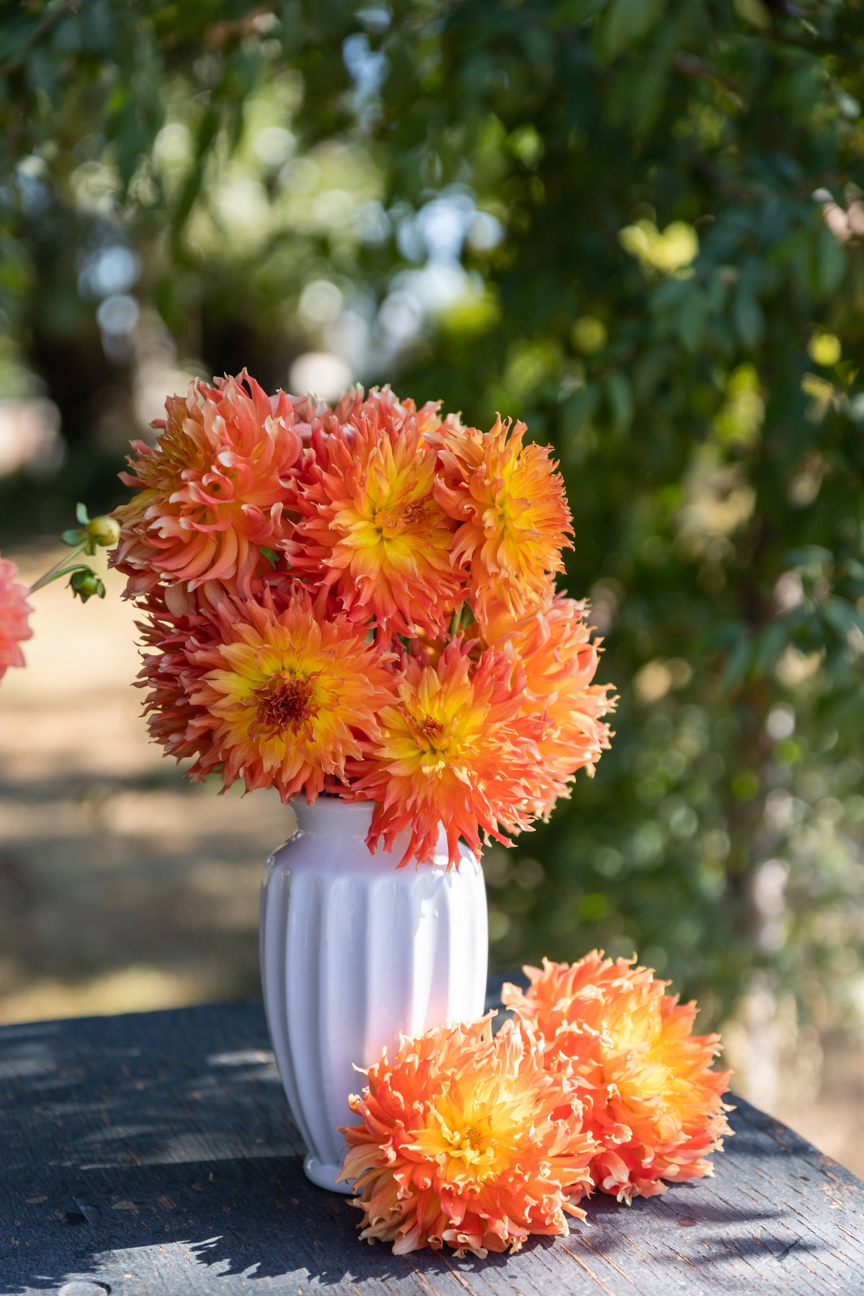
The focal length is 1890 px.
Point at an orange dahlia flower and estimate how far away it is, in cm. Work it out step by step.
Pixel: (465, 1144)
Edge pixels: (346, 1155), (590, 1137)
Size in pixels = sqrt((590 - 346)**2 + (1155 - 1137)**2) = 245 px
Actual size ~ 13.8 cm
Distance from the camera = focal length * actual size / size in pixels = 1890 * 13.8 / 245 = 106.5 cm
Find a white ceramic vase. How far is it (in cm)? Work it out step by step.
Pixel: (357, 961)
Edge pixels: (315, 1182), (370, 801)
Size in pixels = sqrt((370 - 315)**2 + (1182 - 801)**2) = 385 px
Actual size ~ 23.0 cm
Distance from the camera = focal length * actual size / size in pixels = 1890 * 23.0 / 385 = 112.9 cm
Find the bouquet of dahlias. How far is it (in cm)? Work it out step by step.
Pixel: (362, 609)
Edge pixels: (136, 442), (591, 773)
Size in pixels = sqrt((591 - 136)**2 + (773 - 442)**2) = 563 px
Actual size ~ 31.6 cm
Distance from the camera = focal length * actual size / size in pixels = 1890 * 31.6 / 563 = 106.1 cm
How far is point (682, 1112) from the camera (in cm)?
114.6
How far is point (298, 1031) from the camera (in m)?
1.139
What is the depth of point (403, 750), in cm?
105.4
